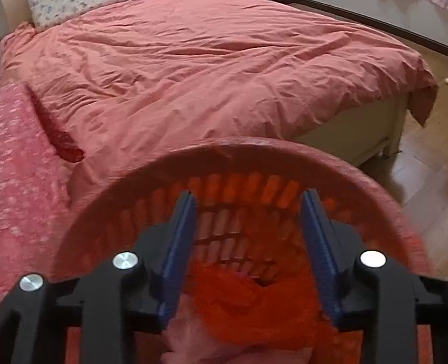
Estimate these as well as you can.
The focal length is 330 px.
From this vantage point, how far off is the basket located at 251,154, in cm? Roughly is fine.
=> 29cm
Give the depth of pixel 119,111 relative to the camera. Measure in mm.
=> 806mm
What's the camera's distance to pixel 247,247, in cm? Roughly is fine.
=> 37cm
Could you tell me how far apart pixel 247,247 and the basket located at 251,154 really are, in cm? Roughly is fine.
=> 13cm
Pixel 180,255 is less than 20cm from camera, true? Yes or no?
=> Yes
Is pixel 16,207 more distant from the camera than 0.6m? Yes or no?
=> No
